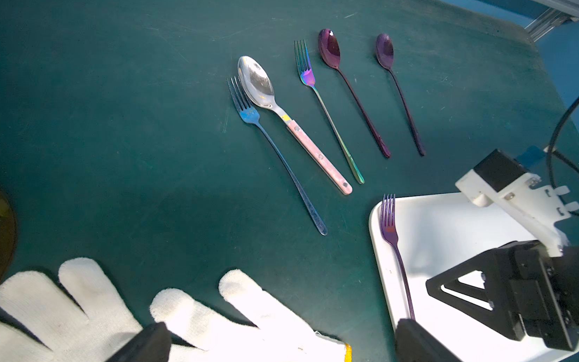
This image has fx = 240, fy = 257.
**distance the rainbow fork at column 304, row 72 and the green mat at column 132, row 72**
~219 millimetres

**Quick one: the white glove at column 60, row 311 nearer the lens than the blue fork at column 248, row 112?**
yes

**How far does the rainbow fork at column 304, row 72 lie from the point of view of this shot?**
~344 millimetres

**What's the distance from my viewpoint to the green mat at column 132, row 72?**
~271 millimetres

